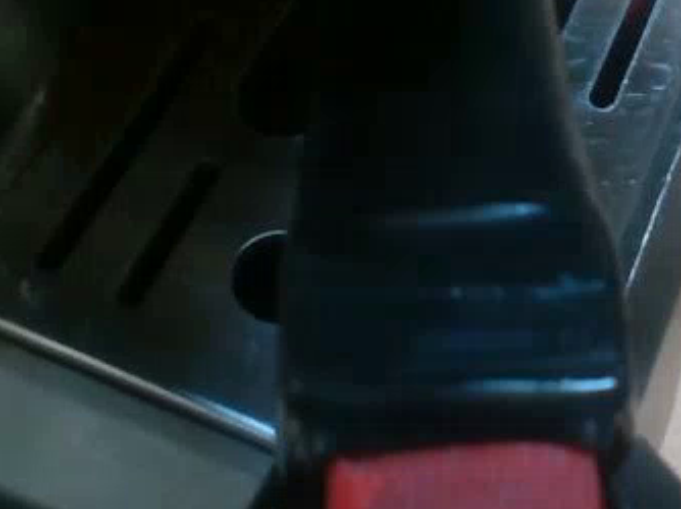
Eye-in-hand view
the point at (241, 281) depth from viewpoint: 8.8in
est. distance the point at (235, 408) to the point at (143, 155): 2.2in
the point at (439, 231) camera distance: 3.6in
foreground pick, the point at (343, 174) vs the point at (145, 143): the point at (343, 174)
the point at (143, 155) observed depth: 9.3in
the point at (439, 231) / the point at (343, 174) distance: 0.4in
